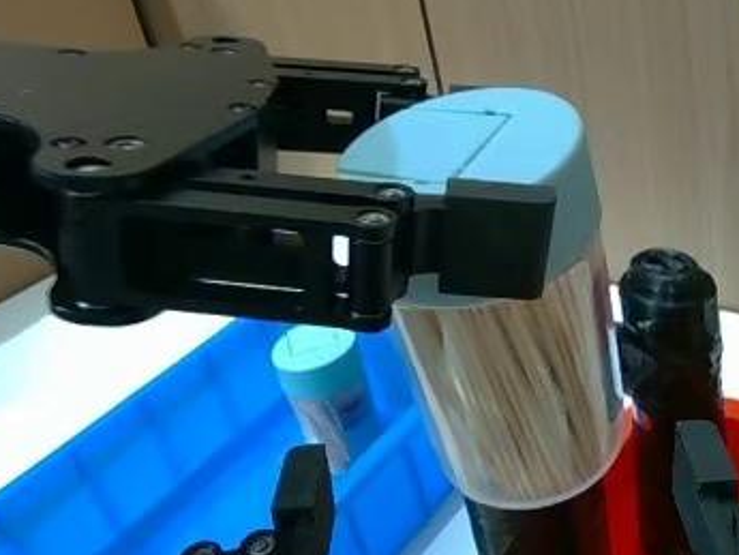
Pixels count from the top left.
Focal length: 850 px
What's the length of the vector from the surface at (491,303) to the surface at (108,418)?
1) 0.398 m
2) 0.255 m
1) 0.398 m
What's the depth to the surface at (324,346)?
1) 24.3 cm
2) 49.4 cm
2) 49.4 cm
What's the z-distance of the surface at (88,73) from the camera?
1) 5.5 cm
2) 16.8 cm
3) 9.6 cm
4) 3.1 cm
2) 16.8 cm
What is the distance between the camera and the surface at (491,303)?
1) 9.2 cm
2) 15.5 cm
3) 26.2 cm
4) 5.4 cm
2) 15.5 cm
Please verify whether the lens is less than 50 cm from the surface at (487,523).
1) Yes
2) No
1) Yes
